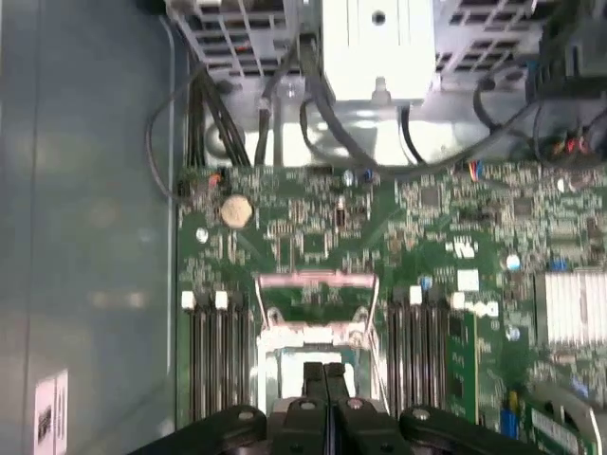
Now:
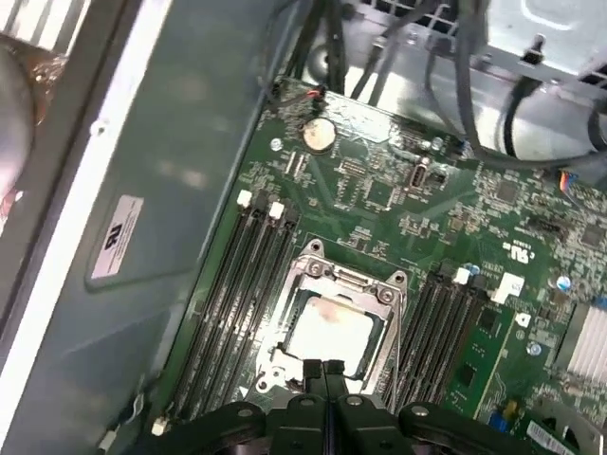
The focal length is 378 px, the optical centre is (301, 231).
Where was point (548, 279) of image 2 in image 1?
[499, 262]
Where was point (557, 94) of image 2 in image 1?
[441, 88]
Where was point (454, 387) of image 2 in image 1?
[452, 399]
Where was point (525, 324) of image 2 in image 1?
[496, 313]
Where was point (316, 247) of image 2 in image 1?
[274, 317]
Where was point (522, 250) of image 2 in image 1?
[465, 245]
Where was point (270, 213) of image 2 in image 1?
[217, 304]
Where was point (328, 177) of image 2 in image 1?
[261, 247]
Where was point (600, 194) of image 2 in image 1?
[514, 166]
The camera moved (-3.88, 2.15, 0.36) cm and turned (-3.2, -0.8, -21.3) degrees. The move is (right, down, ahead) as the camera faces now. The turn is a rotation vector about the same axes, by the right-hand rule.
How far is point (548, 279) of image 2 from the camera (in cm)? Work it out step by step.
Match in image 1: (499, 262)
Lens distortion: small
Without the rotation = (499, 262) rotated by (3.2, 0.8, 21.3) degrees = (483, 312)
Shift in x = 483 - 548 = -65 px
Pixels from centre = 483 - 301 = 182 px
Depth = (focal length * move right - pixels from centre * move ahead) / shift = (378 * (-3.88) - 182 * 0.36) / (-65) = (-1466.64 - 65.52) / (-65) = -1532.16 / (-65) = 23.6 cm
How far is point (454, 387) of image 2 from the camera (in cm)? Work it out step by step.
Match in image 1: (452, 399)
Lens distortion: small
Without the rotation = (452, 399) rotated by (3.2, 0.8, 21.3) degrees = (388, 418)
Shift in x = 388 - 454 = -66 px
Pixels from centre = 388 - 301 = 87 px
Depth = (focal length * move right - pixels from centre * move ahead) / shift = (378 * (-3.88) - 87 * 0.36) / (-66) = (-1466.64 - 31.32) / (-66) = -1497.96 / (-66) = 22.7 cm
